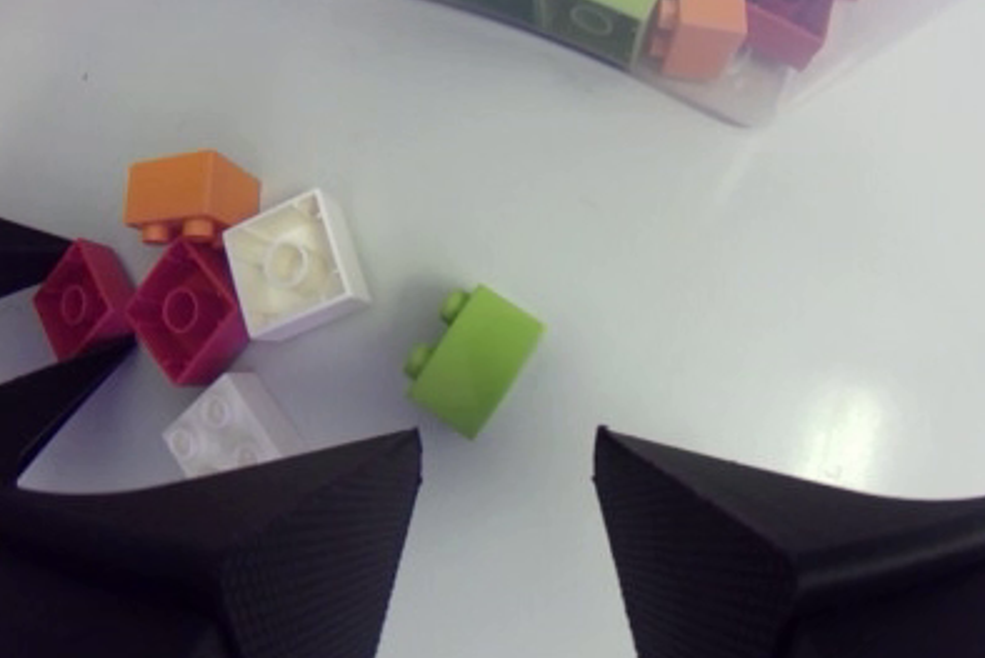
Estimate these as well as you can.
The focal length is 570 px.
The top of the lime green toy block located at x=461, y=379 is 3.2 centimeters above the table.
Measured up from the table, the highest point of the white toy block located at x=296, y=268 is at 2.4 centimeters.
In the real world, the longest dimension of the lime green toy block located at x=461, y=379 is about 2.9 centimeters.
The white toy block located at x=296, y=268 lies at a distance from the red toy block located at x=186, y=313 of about 4.1 centimeters.
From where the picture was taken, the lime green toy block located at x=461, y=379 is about 12.6 centimeters away.
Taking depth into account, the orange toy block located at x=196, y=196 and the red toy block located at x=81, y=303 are 6.7 centimeters apart.
